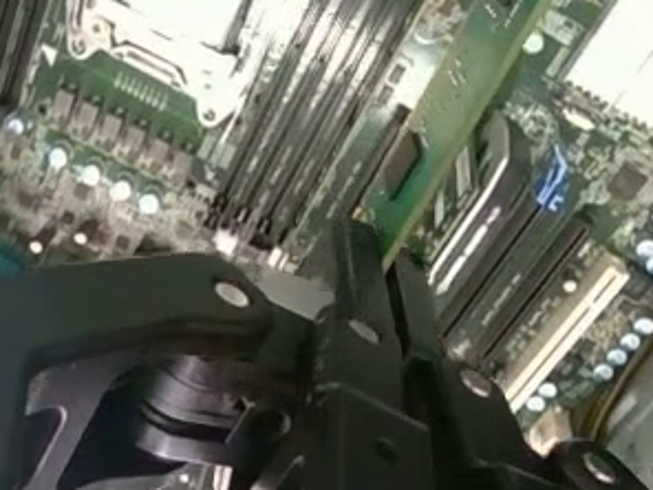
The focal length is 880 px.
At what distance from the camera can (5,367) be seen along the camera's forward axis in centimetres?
8.4

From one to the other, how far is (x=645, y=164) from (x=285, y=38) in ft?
0.47

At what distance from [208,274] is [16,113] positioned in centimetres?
26.6

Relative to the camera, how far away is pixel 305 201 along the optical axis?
1.182 feet

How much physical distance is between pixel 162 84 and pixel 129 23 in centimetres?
2.7

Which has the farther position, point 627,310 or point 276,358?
point 627,310

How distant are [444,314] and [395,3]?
0.419 ft

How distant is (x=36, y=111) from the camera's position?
0.36 meters

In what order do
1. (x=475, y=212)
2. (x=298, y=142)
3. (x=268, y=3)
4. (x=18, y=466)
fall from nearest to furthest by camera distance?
(x=18, y=466)
(x=475, y=212)
(x=268, y=3)
(x=298, y=142)

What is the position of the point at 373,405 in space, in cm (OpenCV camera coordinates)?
(0.6, 1.9, 10.2)

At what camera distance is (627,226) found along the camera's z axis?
0.35 metres

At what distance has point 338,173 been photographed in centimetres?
35.3

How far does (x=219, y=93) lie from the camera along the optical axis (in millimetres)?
341

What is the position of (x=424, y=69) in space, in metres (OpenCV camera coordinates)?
(0.036, -0.064, 0.330)

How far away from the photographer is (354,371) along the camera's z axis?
0.12 metres

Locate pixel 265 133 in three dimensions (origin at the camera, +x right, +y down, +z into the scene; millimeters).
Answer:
(-24, -43, 350)

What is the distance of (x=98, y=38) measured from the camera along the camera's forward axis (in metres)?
0.34

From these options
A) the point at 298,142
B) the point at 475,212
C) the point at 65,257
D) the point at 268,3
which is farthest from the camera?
the point at 65,257

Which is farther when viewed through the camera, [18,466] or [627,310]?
[627,310]

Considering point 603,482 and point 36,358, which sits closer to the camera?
point 36,358

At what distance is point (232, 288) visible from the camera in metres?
0.12

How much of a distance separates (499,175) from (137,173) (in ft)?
0.53

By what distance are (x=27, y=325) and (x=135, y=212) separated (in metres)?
0.29
